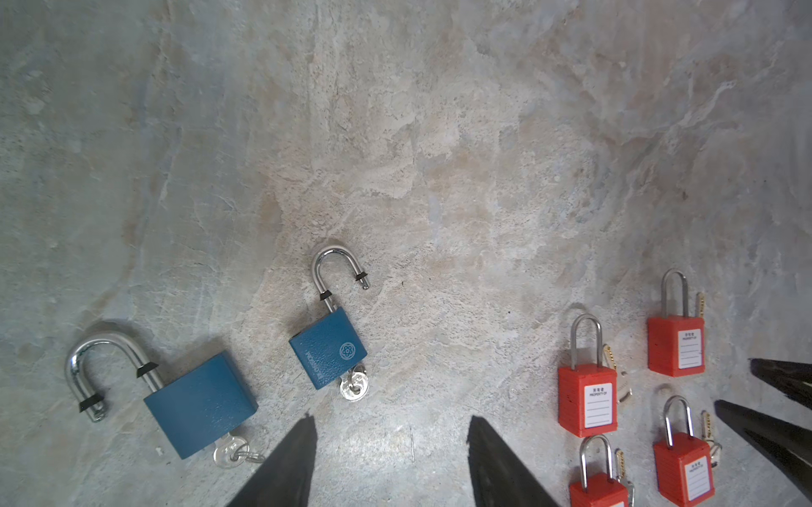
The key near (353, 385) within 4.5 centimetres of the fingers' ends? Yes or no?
No.
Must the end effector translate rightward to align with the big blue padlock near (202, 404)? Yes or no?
No.
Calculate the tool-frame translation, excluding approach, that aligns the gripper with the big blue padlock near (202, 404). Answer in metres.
Left by 0.104 metres and down by 0.046 metres.
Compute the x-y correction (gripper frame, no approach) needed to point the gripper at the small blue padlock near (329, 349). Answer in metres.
Left by 0.037 metres and down by 0.033 metres.
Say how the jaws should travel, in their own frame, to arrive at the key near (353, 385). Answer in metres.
Left by 0.023 metres, down by 0.062 metres and forward by 0.075 metres.
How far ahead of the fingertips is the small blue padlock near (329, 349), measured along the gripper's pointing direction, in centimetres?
7.6 centimetres.
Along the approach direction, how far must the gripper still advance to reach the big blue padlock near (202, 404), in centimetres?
5.0 centimetres.
